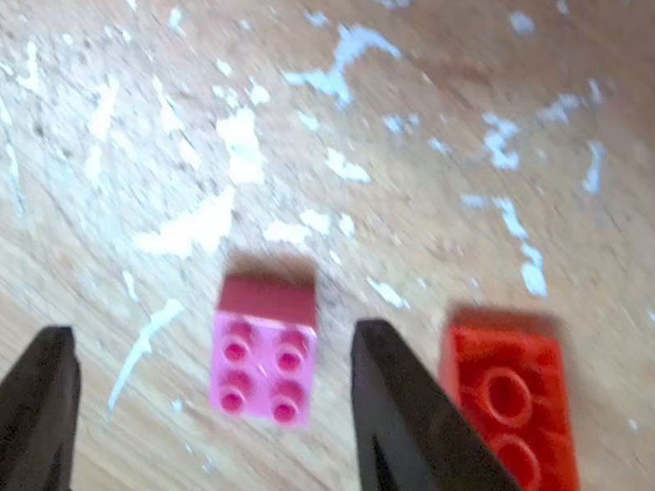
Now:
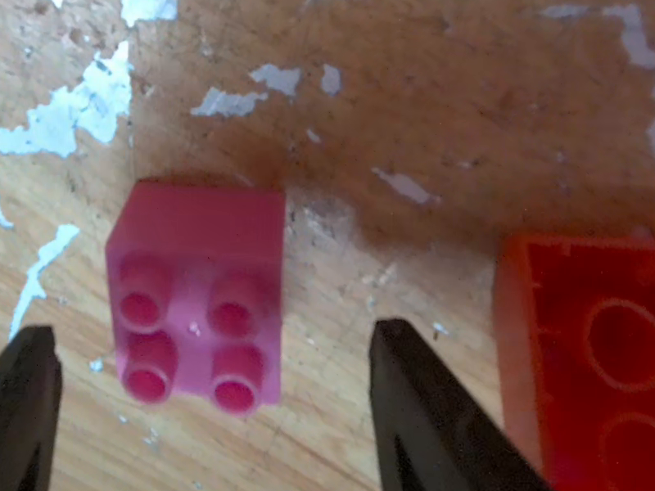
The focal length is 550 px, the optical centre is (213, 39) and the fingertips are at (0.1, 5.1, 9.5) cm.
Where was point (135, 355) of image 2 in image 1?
[227, 382]
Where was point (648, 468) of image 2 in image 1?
[517, 469]
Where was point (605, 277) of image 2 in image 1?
[497, 356]
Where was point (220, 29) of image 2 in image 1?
[286, 190]
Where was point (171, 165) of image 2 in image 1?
[248, 268]
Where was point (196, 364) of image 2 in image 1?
[261, 394]
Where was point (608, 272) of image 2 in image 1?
[499, 353]
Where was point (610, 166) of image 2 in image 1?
[502, 291]
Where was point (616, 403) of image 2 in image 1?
[501, 431]
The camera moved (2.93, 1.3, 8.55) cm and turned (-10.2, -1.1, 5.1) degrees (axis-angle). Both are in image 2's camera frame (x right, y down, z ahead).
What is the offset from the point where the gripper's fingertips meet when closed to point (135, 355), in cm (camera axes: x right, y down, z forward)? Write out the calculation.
Match in image 1: (227, 382)
Lens distortion: small
Corrected for the turn = (227, 382) rotated by (10.2, 1.1, -5.1) degrees = (260, 256)
Parallax in x = 260 - 135 = 125 px
Pixels from centre = 260 - 213 = 47 px
Depth = (focal length * move right - pixels from centre * move ahead) / parallax = (550 * 2.93 - 47 * 8.55) / 125 = (1611.5 - 401.85) / 125 = 1209.65 / 125 = 9.7 cm
Right of the camera ≈ -1.4 cm
Down from the camera ≈ 5.2 cm
From the fingertips = (right, down, depth) - fingertips = (-1.4, 5.2, 9.7) - (0.1, 5.1, 9.5) = (-1.5, 0.1, 0.2) cm
Between the fingers? yes
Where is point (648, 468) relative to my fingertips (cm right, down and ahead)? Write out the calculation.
Match in image 1: (517, 469)
Lens distortion: small, but non-square pixels can throw off triangulation
Depth by eye ≈ 9.0 cm
Right of the camera ≈ 7.1 cm
Down from the camera ≈ 6.6 cm
From the fingertips = (right, down, depth) - fingertips = (7.1, 6.6, 9.0) - (0.1, 5.1, 9.5) = (7.0, 1.5, -0.5) cm
Between the fingers? no
